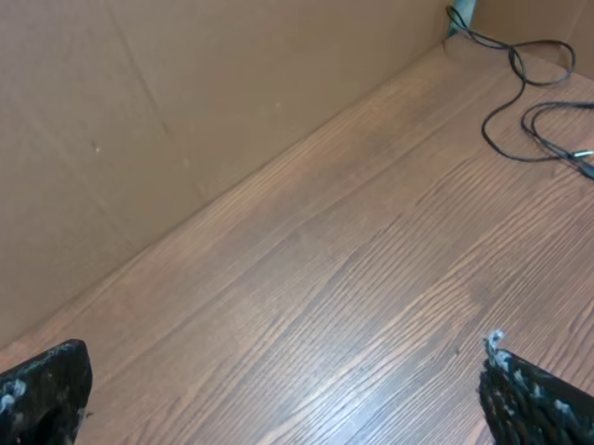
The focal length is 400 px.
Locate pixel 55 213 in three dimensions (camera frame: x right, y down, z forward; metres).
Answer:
(-0.341, -0.013, 0.559)

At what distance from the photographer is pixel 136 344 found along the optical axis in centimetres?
61.6

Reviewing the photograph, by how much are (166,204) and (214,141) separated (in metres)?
0.14

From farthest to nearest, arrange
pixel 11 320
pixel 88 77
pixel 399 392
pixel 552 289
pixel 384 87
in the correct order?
1. pixel 384 87
2. pixel 11 320
3. pixel 552 289
4. pixel 399 392
5. pixel 88 77

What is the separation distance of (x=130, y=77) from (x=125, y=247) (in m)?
0.30

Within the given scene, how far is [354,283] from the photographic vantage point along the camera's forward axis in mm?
627

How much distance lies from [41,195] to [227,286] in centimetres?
29.4

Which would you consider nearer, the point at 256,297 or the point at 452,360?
the point at 452,360

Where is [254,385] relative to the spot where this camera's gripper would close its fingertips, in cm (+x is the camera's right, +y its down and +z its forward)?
(-5.8, 19.5, 46.7)

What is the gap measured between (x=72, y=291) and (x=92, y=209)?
0.17 m

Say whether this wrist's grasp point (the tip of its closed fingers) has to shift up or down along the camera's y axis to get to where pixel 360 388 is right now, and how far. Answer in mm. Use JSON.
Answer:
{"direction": "down", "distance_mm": 191}

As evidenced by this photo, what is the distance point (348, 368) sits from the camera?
21.97 inches

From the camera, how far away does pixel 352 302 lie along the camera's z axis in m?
0.61

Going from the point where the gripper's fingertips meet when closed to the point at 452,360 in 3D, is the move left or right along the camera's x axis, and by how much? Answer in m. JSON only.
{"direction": "right", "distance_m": 0.214}

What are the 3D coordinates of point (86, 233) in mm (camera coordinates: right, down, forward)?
(-325, 16, 613)

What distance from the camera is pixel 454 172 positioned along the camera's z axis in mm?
719

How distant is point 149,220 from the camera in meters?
0.68

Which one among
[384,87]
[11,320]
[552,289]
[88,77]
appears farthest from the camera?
[384,87]

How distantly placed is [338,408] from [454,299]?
23.0 cm

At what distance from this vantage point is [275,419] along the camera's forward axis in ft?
1.75

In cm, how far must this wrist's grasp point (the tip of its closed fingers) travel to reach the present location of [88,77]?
50.4

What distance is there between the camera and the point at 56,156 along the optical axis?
1.680 ft

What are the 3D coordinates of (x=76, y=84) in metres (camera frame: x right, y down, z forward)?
(-0.265, -0.165, 0.475)

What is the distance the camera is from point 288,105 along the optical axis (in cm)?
73.1

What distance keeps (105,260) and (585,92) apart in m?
0.95

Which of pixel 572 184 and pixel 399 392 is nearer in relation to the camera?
pixel 399 392
